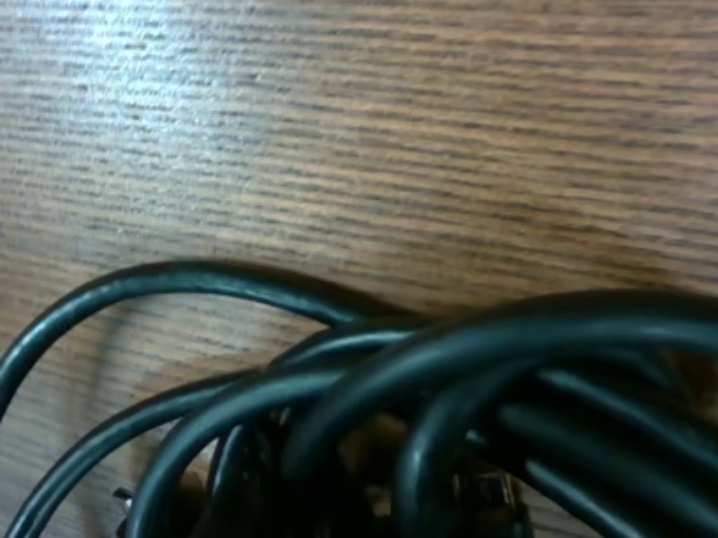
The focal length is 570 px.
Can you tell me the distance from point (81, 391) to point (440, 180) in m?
0.08

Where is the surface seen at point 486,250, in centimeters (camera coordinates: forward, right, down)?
(8.5, 1.8, -0.3)

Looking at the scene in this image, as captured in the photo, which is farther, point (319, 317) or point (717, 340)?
point (319, 317)

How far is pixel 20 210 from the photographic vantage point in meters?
0.10

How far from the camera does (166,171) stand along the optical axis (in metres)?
0.09

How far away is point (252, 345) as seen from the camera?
9.9cm

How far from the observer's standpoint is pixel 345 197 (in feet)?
0.29

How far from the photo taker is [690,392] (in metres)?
0.08

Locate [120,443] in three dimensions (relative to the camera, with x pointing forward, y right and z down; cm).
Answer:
(10.5, -4.5, 3.3)

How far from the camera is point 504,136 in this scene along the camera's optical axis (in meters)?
0.08

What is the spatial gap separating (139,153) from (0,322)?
0.05 meters

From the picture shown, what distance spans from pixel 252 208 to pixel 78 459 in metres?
0.06

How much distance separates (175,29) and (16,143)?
0.04 meters

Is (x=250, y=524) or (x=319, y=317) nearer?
(x=250, y=524)

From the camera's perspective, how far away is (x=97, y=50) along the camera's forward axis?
9.1 cm

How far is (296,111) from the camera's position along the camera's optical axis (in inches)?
3.37

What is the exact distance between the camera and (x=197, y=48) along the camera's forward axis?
0.09 metres

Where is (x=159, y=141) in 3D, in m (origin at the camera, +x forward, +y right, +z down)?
(0.092, -0.034, -0.021)

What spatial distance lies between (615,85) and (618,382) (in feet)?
0.12

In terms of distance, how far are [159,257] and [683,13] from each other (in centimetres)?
8.4
